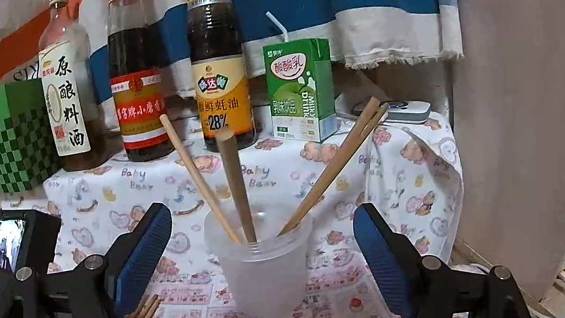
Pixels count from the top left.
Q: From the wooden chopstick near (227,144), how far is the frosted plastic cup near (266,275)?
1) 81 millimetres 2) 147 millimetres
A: 2) 147 millimetres
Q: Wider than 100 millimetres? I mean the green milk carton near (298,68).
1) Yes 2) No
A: 2) No
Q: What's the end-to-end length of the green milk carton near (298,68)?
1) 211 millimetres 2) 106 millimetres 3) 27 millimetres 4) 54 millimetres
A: 2) 106 millimetres
